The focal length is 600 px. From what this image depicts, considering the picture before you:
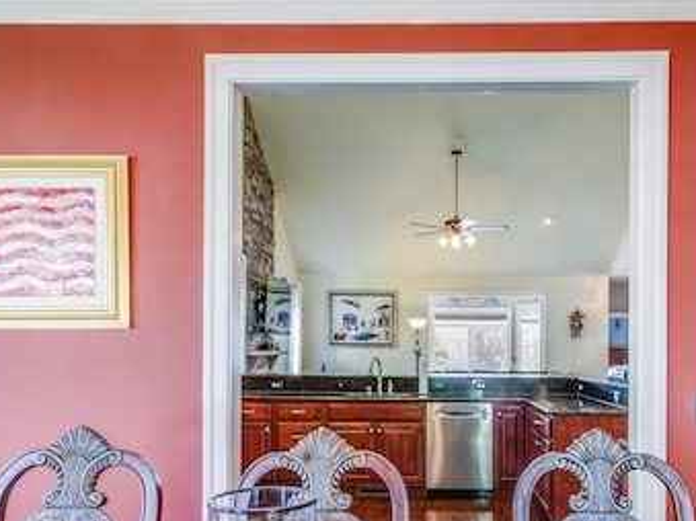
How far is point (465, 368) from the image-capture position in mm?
7771

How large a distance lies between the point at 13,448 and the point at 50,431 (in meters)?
0.14

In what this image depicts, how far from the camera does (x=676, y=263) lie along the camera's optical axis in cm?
193

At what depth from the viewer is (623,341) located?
301 inches

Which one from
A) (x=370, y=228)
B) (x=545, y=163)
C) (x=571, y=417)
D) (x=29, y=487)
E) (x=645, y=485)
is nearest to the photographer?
(x=645, y=485)

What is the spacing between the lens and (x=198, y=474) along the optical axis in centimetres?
212

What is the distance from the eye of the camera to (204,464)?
6.93 ft

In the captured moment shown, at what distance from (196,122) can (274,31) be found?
1.36 feet

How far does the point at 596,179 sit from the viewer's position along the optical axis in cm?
606

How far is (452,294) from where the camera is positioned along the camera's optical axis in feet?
26.0

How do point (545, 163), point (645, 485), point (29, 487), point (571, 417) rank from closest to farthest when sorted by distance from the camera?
point (645, 485) < point (29, 487) < point (571, 417) < point (545, 163)

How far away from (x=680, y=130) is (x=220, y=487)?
2.00 m

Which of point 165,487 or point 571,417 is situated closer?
point 165,487

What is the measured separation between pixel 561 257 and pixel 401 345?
240cm

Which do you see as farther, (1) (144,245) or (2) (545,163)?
(2) (545,163)

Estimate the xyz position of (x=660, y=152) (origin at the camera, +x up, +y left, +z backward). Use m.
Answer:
(0.37, -1.07, -1.97)

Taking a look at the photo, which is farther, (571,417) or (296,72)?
(571,417)

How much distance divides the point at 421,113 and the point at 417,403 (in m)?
2.51

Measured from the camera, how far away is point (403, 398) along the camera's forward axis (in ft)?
17.0

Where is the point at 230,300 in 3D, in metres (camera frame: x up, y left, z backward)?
(-0.15, 0.40, -2.21)

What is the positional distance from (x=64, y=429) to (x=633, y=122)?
2264 millimetres

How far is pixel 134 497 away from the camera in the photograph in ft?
7.02

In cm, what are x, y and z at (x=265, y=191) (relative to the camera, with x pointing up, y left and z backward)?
(65, 76, -623)
